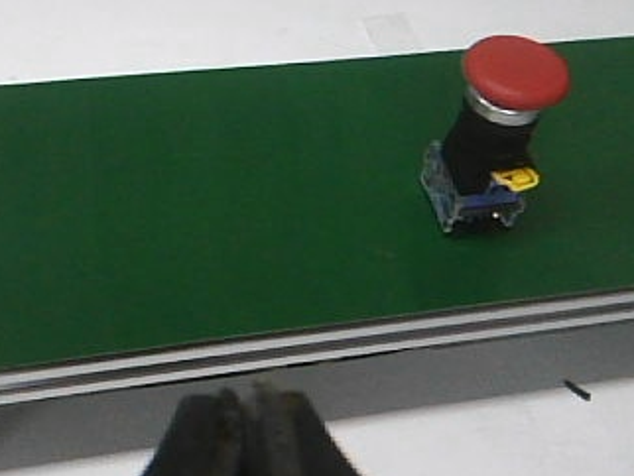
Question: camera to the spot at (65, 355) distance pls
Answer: 33.1 cm from the camera.

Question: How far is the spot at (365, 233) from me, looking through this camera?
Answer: The depth is 38.9 cm.

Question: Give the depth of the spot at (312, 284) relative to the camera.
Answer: Around 36.8 cm.

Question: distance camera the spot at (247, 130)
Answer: About 41.9 cm.

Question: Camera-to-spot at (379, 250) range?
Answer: The camera is 38.4 cm from the spot at (379, 250).

